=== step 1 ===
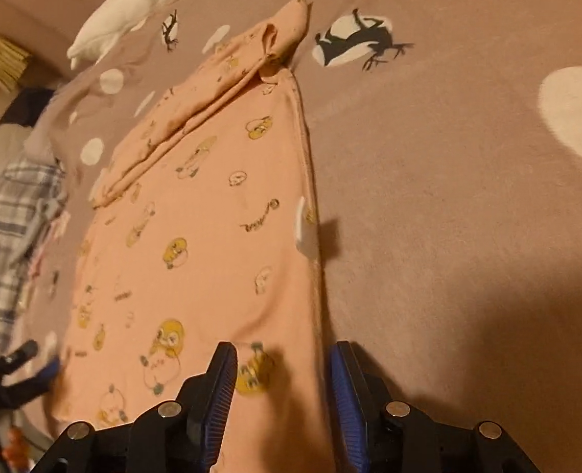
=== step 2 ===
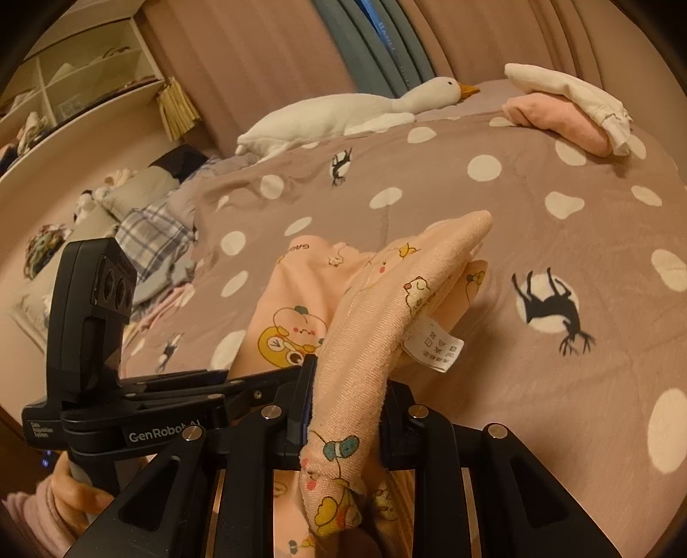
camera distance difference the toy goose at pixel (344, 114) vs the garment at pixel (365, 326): 55.2 centimetres
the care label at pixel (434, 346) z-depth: 11.9 centimetres
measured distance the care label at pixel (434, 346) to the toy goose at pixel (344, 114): 76.1 centimetres
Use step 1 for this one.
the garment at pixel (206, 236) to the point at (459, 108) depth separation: 6.7 centimetres
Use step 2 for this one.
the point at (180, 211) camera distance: 90.8 centimetres
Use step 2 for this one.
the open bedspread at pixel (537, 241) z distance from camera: 23.8 centimetres
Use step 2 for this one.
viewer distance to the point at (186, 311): 51.5 centimetres
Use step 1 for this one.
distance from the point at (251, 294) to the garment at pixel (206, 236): 6.4 centimetres
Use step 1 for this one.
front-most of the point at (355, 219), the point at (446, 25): The point at (355, 219)
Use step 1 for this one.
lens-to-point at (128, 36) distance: 57.9 centimetres
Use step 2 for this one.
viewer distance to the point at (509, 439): 6.1 centimetres
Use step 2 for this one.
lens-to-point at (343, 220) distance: 49.3 centimetres
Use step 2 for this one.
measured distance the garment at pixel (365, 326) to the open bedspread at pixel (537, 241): 26.7 centimetres
